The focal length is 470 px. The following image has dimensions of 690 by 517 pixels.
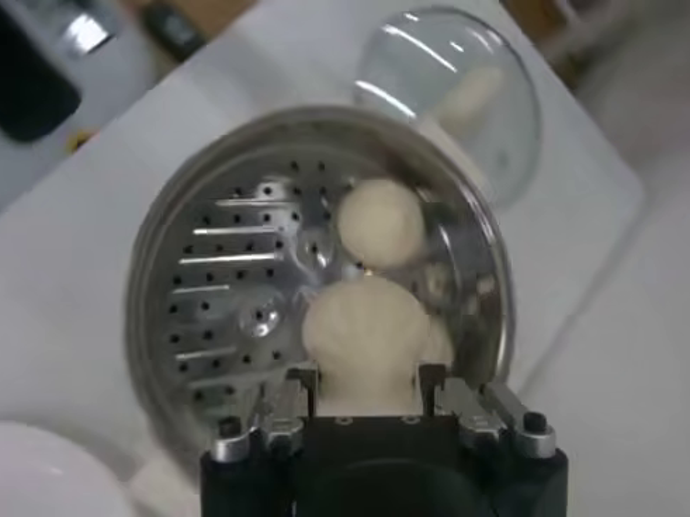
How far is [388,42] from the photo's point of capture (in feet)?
2.014

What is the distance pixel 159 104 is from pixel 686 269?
0.673m

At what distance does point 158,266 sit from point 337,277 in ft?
0.479

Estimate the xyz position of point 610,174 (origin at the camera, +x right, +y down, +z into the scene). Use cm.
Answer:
(39.7, -12.5, 69.2)

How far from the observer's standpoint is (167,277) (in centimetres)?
36.6

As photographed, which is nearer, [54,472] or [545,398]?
[54,472]

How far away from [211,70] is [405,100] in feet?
0.799

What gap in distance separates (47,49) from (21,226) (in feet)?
2.132

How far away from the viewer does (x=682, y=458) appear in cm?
41.5

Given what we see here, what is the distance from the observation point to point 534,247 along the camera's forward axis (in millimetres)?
634

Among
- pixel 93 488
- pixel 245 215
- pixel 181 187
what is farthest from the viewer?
pixel 93 488

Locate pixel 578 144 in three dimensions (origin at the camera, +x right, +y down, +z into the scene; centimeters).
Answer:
(34.3, -16.8, 68.3)

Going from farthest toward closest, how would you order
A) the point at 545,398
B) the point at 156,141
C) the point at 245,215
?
1. the point at 545,398
2. the point at 156,141
3. the point at 245,215

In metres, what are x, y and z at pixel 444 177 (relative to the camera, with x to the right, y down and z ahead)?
(0.082, -0.066, 0.384)

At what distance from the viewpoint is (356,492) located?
0.128 m

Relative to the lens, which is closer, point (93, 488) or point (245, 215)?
point (245, 215)

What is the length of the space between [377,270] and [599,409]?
323 mm

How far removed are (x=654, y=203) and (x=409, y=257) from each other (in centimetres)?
53.4

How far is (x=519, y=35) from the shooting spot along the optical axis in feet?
2.238

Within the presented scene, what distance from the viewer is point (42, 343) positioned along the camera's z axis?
45.5 centimetres

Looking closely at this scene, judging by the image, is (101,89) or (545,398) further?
(101,89)

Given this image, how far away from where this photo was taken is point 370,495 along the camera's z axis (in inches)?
4.98

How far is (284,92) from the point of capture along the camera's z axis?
1.840 ft
